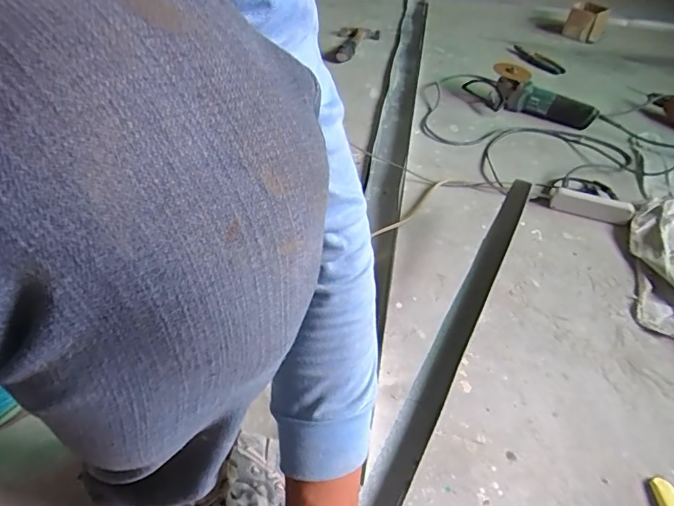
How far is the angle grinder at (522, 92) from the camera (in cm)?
122.9
